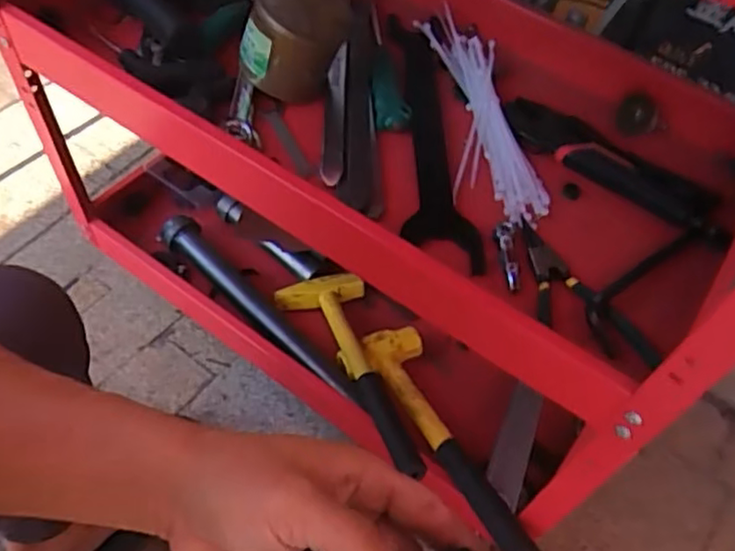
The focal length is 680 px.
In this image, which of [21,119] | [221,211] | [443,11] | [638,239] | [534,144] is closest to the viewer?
[638,239]

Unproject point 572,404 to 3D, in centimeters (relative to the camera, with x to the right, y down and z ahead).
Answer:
(14.2, 9.0, 47.1)

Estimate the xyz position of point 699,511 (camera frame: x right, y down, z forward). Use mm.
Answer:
(406, 288, 825)

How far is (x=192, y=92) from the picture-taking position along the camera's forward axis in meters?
0.632

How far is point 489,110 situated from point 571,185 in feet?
0.389

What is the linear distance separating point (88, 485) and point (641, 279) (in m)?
0.432

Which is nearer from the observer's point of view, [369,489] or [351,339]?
[369,489]

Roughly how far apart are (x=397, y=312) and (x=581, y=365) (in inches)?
16.23

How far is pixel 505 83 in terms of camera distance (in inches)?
26.92

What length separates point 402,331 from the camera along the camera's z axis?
0.805 meters

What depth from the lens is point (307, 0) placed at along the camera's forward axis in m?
0.581

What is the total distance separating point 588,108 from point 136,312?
0.613 meters

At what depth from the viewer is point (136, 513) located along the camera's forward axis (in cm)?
29.4

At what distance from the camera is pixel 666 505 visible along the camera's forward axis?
2.698 feet

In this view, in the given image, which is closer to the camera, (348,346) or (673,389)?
(673,389)

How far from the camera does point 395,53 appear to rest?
685 mm

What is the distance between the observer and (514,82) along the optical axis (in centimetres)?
68.4

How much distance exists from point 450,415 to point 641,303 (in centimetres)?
34.0

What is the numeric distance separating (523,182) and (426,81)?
13.9 centimetres

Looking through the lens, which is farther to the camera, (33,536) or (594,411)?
(33,536)

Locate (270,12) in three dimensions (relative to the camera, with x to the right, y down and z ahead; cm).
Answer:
(-8.2, -22.3, 57.8)

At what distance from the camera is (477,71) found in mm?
687

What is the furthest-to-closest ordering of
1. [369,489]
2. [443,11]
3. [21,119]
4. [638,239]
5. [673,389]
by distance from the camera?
[21,119]
[443,11]
[638,239]
[673,389]
[369,489]
